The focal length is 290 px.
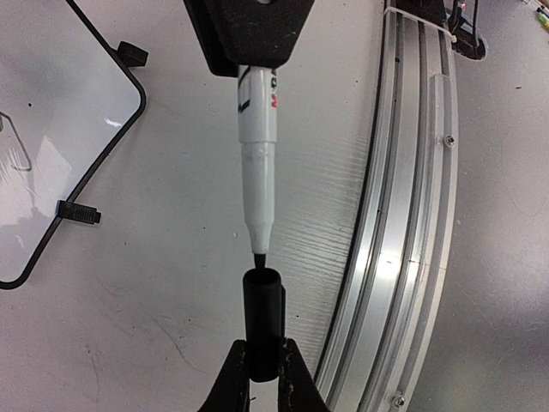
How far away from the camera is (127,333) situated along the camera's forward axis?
0.208 m

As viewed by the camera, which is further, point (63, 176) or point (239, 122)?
point (63, 176)

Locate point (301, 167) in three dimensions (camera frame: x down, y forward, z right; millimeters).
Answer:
(-28, 244, 29)

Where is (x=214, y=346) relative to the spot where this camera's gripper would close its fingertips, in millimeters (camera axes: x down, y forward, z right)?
(64, 117, -43)

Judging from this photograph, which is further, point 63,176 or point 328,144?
point 328,144

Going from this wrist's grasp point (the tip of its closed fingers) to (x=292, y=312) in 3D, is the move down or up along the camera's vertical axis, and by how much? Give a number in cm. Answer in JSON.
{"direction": "down", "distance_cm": 3.6}

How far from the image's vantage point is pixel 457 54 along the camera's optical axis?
276 mm

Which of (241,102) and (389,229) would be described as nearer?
(241,102)

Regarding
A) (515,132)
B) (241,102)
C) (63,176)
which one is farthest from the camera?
(515,132)

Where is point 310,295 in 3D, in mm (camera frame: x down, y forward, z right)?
(76, 223, 34)

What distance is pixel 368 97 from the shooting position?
0.865 feet

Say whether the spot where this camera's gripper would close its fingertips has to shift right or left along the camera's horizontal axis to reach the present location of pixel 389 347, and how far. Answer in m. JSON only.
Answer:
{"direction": "right", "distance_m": 0.100}

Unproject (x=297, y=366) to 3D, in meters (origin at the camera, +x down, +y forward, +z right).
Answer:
(0.046, 0.073, 0.008)

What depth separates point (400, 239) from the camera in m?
0.226

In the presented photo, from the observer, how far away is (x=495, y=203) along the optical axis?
0.237 m

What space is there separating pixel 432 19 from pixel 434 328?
355 mm

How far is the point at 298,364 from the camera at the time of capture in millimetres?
74

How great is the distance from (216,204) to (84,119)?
13.2 centimetres

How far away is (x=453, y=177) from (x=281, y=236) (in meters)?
0.172

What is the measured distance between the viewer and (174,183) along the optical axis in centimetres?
23.6

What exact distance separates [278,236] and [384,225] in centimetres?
8.8

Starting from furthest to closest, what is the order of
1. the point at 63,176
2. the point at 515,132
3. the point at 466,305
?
the point at 515,132 → the point at 466,305 → the point at 63,176

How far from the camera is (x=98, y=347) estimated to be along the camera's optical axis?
0.203 meters

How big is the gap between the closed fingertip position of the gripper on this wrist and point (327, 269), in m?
0.143

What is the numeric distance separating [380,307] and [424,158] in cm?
13.9

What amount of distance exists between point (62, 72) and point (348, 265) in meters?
0.282

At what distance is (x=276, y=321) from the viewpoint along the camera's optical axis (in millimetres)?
81
